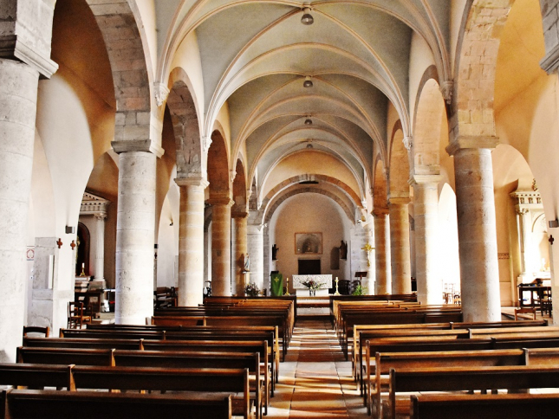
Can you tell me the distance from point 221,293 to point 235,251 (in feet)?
14.9

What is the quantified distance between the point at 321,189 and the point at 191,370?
25.4m

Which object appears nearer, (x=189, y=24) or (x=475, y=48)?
(x=475, y=48)

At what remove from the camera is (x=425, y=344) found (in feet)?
14.8

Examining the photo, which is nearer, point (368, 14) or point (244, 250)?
point (368, 14)

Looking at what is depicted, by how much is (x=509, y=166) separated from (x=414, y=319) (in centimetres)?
958

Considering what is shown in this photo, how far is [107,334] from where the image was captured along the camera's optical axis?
5694 millimetres

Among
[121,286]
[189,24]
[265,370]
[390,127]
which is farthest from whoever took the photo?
[390,127]

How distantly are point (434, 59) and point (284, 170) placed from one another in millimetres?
15670

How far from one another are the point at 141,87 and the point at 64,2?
2564 millimetres

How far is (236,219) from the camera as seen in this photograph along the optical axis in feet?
67.4

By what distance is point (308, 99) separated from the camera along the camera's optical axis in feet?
55.4

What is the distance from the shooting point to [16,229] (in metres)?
4.17

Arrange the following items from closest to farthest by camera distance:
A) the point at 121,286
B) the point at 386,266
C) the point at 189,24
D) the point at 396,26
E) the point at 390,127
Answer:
1. the point at 121,286
2. the point at 189,24
3. the point at 396,26
4. the point at 390,127
5. the point at 386,266

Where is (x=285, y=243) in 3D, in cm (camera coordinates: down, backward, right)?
(226, -3244, 41)

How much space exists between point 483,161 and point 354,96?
25.9 ft

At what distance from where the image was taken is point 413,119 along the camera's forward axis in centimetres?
1178

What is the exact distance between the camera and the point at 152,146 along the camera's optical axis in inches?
326

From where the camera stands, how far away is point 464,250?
26.8ft

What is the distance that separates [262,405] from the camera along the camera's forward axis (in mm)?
5082

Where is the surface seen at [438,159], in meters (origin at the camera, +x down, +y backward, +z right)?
(-1.20, -11.81, 3.83)

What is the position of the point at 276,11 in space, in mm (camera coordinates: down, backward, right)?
(-4516, -11206, -58)
